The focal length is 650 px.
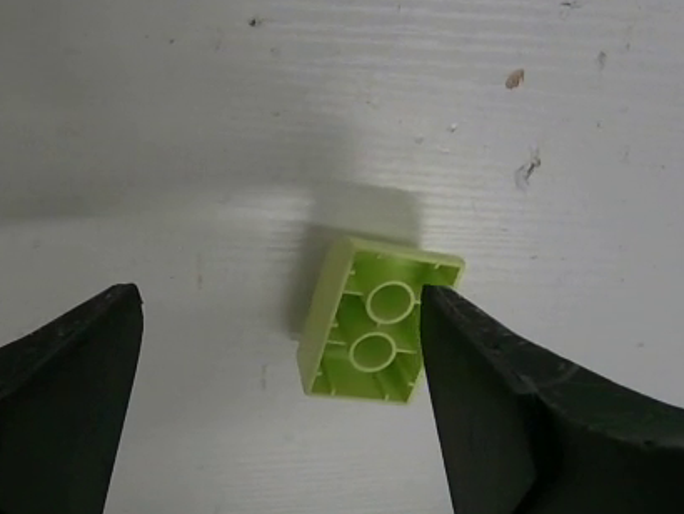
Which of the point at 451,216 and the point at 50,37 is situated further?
the point at 451,216

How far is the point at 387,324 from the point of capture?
7.03 inches

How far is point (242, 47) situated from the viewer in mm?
155

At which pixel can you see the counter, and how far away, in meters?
(95, 19), 0.145 meters

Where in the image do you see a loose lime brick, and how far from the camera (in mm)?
(372,319), 177 mm

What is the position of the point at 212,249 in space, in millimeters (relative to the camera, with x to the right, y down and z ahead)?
(-36, -2, 179)

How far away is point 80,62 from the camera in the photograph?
0.489 feet

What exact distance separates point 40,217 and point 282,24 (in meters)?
0.080

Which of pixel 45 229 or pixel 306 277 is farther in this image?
pixel 306 277

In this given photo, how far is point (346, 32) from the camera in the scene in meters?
0.159

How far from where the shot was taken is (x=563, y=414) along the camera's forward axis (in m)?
0.076

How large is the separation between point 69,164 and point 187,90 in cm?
3.6

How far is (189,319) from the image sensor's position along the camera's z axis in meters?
0.189

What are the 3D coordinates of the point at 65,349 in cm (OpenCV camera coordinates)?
(-4.4, 1.5, 10.3)

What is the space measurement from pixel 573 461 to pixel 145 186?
0.427 feet

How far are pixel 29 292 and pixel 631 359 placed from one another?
0.640ft

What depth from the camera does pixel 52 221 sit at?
0.544 ft

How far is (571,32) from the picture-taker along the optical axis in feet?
0.560

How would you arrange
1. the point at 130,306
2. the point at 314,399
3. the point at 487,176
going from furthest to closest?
the point at 314,399 > the point at 487,176 > the point at 130,306
